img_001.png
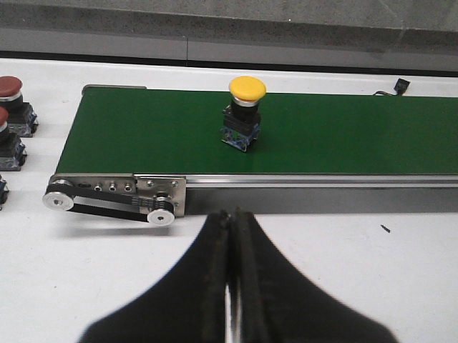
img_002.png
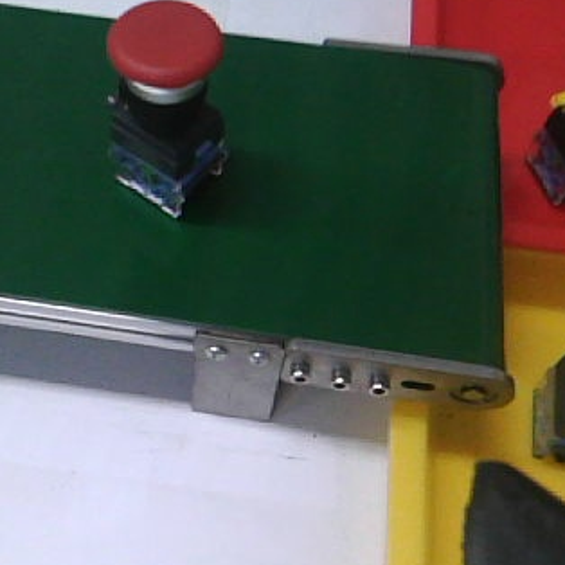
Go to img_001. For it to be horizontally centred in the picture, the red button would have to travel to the right.
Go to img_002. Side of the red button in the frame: left.
